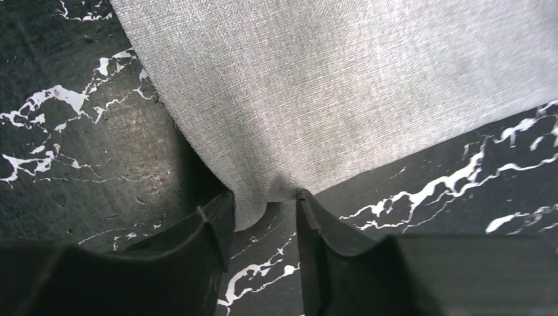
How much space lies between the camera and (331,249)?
0.218 ft

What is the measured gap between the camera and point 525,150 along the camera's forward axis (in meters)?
0.205

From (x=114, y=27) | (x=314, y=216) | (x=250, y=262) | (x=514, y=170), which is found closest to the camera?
(x=314, y=216)

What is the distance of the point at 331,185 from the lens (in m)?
0.166

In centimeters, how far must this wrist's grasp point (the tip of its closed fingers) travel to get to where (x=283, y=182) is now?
1.3

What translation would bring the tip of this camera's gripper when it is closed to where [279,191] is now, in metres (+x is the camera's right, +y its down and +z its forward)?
(0.008, -0.001, 0.007)

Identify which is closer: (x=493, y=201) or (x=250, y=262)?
(x=250, y=262)

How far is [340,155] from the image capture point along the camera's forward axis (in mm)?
160

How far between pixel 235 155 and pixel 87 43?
0.083 m

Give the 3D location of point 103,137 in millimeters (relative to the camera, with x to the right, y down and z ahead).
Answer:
(-84, -11, 136)

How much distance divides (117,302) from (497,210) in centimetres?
25.4

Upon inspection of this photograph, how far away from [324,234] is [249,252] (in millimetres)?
97

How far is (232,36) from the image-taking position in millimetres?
133

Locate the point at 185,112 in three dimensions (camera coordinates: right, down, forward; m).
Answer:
(-0.045, -0.023, 0.137)

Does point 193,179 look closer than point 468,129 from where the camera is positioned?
Yes

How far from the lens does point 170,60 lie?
0.130 metres

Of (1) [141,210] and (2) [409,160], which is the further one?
(2) [409,160]

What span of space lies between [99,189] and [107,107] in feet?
0.135

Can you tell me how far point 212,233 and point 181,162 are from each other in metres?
0.065

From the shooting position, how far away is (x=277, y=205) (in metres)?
0.166

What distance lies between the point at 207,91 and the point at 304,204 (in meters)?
0.071

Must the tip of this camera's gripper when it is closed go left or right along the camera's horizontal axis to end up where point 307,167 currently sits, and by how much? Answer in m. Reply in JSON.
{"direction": "right", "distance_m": 0.023}

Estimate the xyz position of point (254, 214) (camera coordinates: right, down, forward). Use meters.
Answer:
(-0.014, 0.029, 0.158)

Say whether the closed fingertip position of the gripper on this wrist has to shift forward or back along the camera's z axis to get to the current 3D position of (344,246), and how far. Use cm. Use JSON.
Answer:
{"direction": "back", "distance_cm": 7.7}

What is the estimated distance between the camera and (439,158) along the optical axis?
18.8 centimetres

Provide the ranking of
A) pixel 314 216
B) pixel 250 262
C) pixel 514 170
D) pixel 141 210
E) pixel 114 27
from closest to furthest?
1. pixel 314 216
2. pixel 114 27
3. pixel 141 210
4. pixel 250 262
5. pixel 514 170

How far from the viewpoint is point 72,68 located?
126mm
